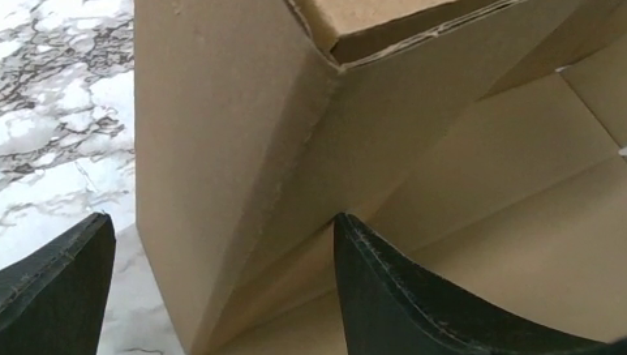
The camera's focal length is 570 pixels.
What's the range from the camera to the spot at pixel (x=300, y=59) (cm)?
7.3
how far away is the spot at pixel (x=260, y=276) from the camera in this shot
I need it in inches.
5.9
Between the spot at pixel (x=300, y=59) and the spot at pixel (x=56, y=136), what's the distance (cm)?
20.3
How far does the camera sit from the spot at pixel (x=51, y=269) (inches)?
3.9
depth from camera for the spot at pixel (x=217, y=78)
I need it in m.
0.098
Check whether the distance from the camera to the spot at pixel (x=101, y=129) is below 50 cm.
Yep
